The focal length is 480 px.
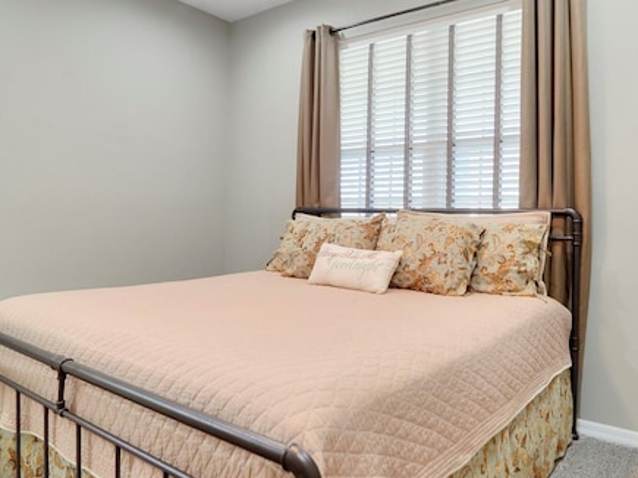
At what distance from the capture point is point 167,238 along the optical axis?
379 centimetres

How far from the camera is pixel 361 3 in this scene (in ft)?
10.6

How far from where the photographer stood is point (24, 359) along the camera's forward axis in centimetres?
174

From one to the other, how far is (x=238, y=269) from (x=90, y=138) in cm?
147

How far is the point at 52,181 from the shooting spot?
314 centimetres

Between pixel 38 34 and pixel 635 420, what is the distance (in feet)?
13.0

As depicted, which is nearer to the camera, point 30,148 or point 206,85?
point 30,148

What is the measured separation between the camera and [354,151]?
3.38 m

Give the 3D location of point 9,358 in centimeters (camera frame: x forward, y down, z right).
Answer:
(181, 42, -109)

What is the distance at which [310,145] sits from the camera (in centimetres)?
341

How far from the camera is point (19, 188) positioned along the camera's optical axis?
9.86 feet

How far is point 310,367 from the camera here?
3.89ft

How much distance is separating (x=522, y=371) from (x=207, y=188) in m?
2.97

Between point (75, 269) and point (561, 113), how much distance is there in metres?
3.06

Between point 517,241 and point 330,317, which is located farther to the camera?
point 517,241

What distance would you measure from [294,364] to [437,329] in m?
0.58

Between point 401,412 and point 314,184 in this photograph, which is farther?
point 314,184

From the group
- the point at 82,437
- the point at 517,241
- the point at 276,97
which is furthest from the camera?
the point at 276,97

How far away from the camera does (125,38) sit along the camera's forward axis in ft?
11.3

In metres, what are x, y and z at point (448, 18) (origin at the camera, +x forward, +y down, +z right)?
(2.82, -1.33, 0.78)

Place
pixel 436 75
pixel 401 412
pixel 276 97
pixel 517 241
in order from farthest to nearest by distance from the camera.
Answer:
pixel 276 97 → pixel 436 75 → pixel 517 241 → pixel 401 412

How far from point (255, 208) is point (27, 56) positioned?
5.86ft

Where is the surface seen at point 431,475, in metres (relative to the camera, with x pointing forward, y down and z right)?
(1.22, 0.59, 0.29)
